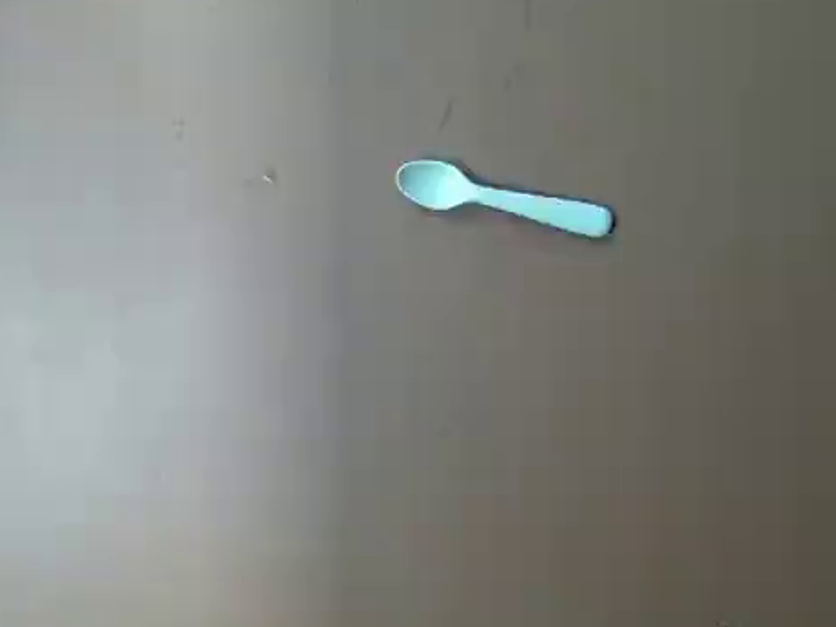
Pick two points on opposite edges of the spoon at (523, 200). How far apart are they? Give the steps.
Actual span ≈ 15.9 cm
Edges: (395, 178), (611, 216)
Span in the image = sqrt((611 - 395)^2 + (216 - 178)^2) = 219 px
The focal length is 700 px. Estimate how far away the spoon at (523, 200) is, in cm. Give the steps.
Distance = focal length * actual span / span in the image = 700 * 15.9 / 219 = 50.8 cm
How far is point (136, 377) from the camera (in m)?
0.557
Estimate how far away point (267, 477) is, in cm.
57.2
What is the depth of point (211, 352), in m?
0.549
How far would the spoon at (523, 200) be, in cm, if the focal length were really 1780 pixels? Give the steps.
Distance = focal length * actual span / span in the image = 1780 * 15.9 / 219 = 129.2 cm
